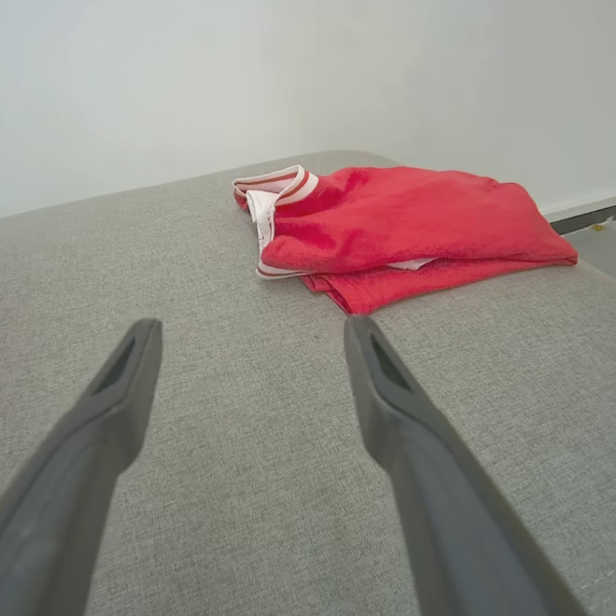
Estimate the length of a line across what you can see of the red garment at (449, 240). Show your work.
Actual span ≈ 20.6 cm
Edges: (262, 239), (567, 241)
Span in pixels = √((567 - 262)² + (241 - 239)²) = 305 px
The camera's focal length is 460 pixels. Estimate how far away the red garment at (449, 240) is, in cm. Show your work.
Distance = focal length · actual span / span in pixels = 460 · 20.6 / 305 = 31.1 cm
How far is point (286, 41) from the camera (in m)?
0.614
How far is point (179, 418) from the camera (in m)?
0.225
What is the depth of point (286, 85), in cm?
64.3
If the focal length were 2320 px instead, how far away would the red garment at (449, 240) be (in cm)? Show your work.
Distance = focal length · actual span / span in pixels = 2320 · 20.6 / 305 = 156.7 cm
